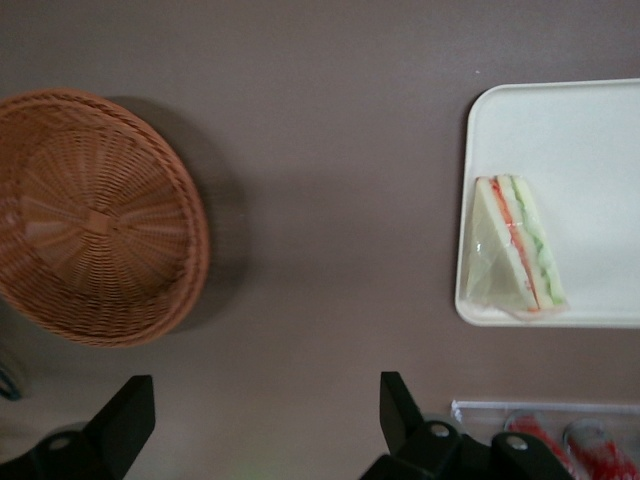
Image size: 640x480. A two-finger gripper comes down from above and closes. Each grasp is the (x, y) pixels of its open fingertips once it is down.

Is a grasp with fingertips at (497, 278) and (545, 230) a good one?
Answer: No

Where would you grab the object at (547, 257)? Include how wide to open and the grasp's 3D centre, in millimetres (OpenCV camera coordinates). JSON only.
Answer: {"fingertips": [[484, 265], [559, 246]], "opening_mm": 82, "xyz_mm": [222, 13, 432]}

